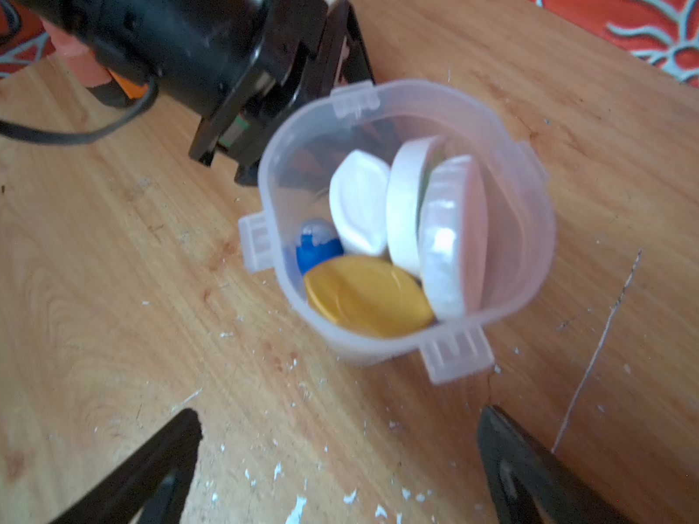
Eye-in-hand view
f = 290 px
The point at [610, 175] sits 0.253 metres from the camera.
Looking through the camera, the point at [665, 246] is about 0.229 metres away.
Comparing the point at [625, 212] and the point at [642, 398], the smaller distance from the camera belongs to the point at [642, 398].
